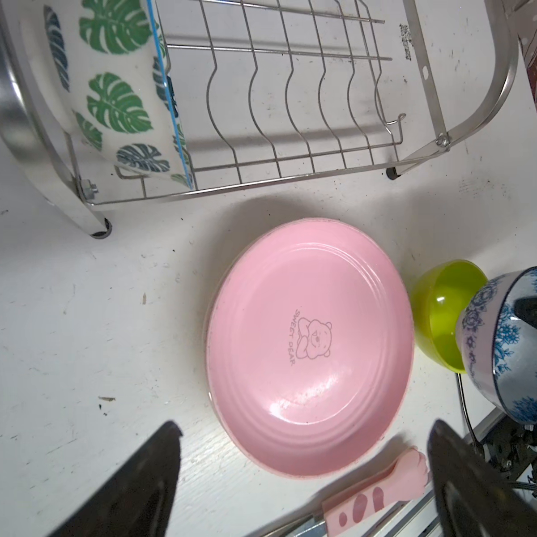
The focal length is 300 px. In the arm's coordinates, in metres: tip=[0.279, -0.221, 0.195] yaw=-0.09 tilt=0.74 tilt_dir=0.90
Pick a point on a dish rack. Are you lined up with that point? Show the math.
Dish rack: at (308, 125)
Where the gripper would land if lowered vertically: (213, 362)
Offset right in the image ≈ 0.098 m
Offset up in the image ≈ 0.213 m
Image right, in the arm's axes = (cos(yaw), sin(yaw)) = (cos(-0.09), sin(-0.09)) = (0.996, -0.090)
Image up, in the arm's axes = (-sin(yaw), cos(yaw)) = (0.090, 0.996)
Move = offset right × image right + offset up × image up = 0.098 × (0.996, -0.090) + 0.213 × (0.090, 0.996) = (0.117, 0.203) m
New position = tip + move = (0.279, -0.221) + (0.117, 0.203) = (0.396, -0.018) m
Distance to move = √(0.117² + 0.203²) = 0.234 m
Lined up (within 0.02 m)? 0.234 ≥ 0.02, so no
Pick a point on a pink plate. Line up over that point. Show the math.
Pink plate: at (311, 336)
Where the gripper would land if lowered vertically: (213, 362)
Offset right in the image ≈ 0.091 m
Offset up in the image ≈ 0.011 m
Image right, in the arm's axes = (cos(yaw), sin(yaw)) = (cos(-0.09), sin(-0.09)) = (0.996, -0.090)
Image up, in the arm's axes = (-sin(yaw), cos(yaw)) = (0.090, 0.996)
Move = offset right × image right + offset up × image up = 0.091 × (0.996, -0.090) + 0.011 × (0.090, 0.996) = (0.092, 0.003) m
New position = tip + move = (0.279, -0.221) + (0.092, 0.003) = (0.371, -0.218) m
Distance to move = √(0.092² + 0.003²) = 0.092 m
Lined up before the move (within 0.02 m)? 0.092 ≥ 0.02, so no
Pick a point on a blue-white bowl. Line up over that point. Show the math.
Blue-white bowl: at (517, 364)
Where the gripper would land if lowered vertically: (213, 362)
Offset right in the image ≈ 0.259 m
Offset up in the image ≈ -0.014 m
Image right, in the arm's axes = (cos(yaw), sin(yaw)) = (cos(-0.09), sin(-0.09)) = (0.996, -0.090)
Image up, in the arm's axes = (-sin(yaw), cos(yaw)) = (0.090, 0.996)
Move = offset right × image right + offset up × image up = 0.259 × (0.996, -0.090) + (-0.014) × (0.090, 0.996) = (0.257, -0.037) m
New position = tip + move = (0.279, -0.221) + (0.257, -0.037) = (0.536, -0.258) m
Distance to move = √(0.257² + (-0.037)²) = 0.260 m
Lined up before the move (within 0.02 m)? 0.260 ≥ 0.02, so no
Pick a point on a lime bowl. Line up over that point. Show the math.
Lime bowl: at (448, 286)
Where the gripper would land if lowered vertically: (213, 362)
Offset right in the image ≈ 0.267 m
Offset up in the image ≈ 0.057 m
Image right, in the arm's axes = (cos(yaw), sin(yaw)) = (cos(-0.09), sin(-0.09)) = (0.996, -0.090)
Image up, in the arm's axes = (-sin(yaw), cos(yaw)) = (0.090, 0.996)
Move = offset right × image right + offset up × image up = 0.267 × (0.996, -0.090) + 0.057 × (0.090, 0.996) = (0.271, 0.033) m
New position = tip + move = (0.279, -0.221) + (0.271, 0.033) = (0.550, -0.188) m
Distance to move = √(0.271² + 0.033²) = 0.273 m
Lined up before the move (within 0.02 m)? 0.273 ≥ 0.02, so no
